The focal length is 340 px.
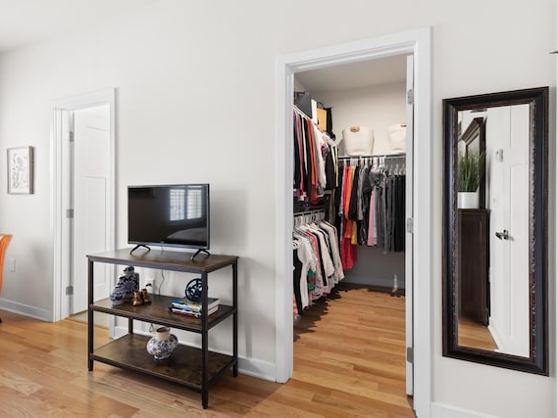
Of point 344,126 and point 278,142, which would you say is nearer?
point 278,142

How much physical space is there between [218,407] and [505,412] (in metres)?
1.49

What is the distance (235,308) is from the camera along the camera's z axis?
2216mm

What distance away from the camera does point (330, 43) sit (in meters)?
2.03

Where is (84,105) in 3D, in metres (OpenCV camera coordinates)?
(-1.78, -0.95, 3.06)

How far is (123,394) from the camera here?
2015mm

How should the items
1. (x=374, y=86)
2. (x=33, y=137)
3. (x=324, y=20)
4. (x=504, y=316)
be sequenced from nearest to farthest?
(x=504, y=316)
(x=324, y=20)
(x=33, y=137)
(x=374, y=86)

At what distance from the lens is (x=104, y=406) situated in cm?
190

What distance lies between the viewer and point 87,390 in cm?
207

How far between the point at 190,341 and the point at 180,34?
2300mm

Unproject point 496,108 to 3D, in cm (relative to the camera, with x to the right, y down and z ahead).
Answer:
(107, -50, 166)

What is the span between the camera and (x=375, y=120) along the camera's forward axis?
14.7ft

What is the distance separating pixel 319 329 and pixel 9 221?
3413 millimetres

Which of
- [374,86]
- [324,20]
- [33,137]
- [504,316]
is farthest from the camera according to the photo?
[374,86]

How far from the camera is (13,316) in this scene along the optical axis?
133 inches

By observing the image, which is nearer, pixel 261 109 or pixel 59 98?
pixel 261 109

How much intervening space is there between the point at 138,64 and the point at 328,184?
2.16 metres

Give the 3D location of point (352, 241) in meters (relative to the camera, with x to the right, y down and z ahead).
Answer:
(0.89, 0.39, 4.07)

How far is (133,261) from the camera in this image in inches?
82.9

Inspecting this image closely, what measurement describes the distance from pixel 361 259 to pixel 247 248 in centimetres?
271

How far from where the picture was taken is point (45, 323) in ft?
10.5

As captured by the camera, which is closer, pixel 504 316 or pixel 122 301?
pixel 504 316

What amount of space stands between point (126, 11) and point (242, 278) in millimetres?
2345
